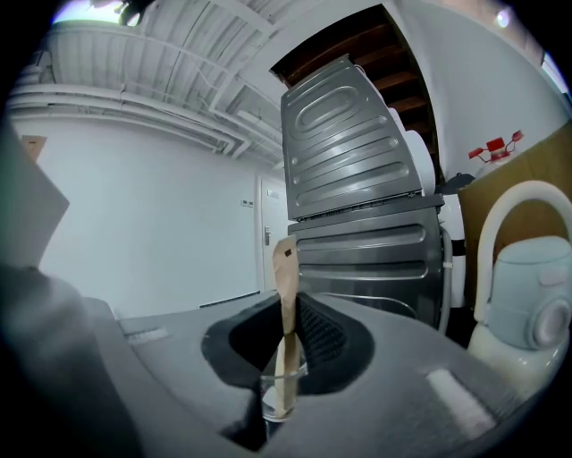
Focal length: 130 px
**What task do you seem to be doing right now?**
I seem to be handling a light wooden utensil that stands in a small clear container.

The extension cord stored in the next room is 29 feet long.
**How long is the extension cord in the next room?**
29 feet

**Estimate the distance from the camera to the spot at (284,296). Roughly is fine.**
9 centimeters.

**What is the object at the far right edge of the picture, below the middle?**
It is a pale blue and white appliance with a round knob and a curved white handle.

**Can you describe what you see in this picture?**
A wide fisheye view shows a dark gripper around a light wooden utensil in a clear container, with stacked grey metal panels behind it, a pale appliance on the right, and a white wall and door under a ceiling with exposed pipes.

